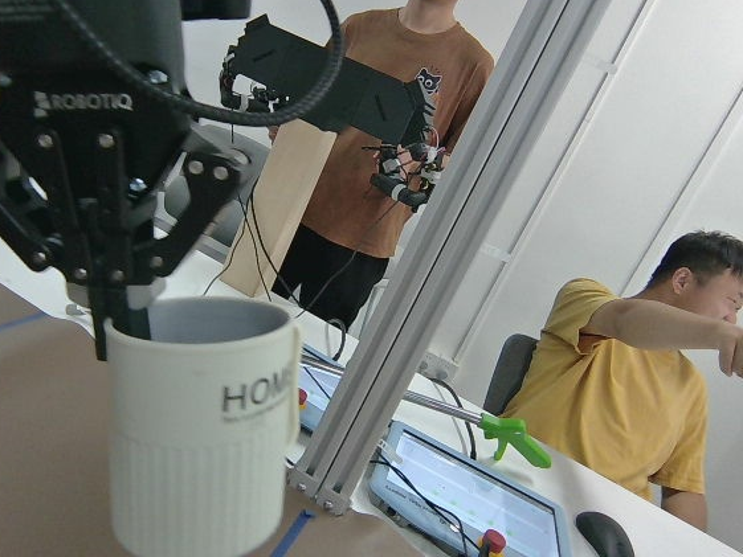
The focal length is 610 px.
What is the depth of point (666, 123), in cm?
219.8
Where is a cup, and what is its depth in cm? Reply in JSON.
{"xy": [203, 392], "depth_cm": 26.1}
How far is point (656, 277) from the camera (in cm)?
146.6
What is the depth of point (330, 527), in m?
0.610
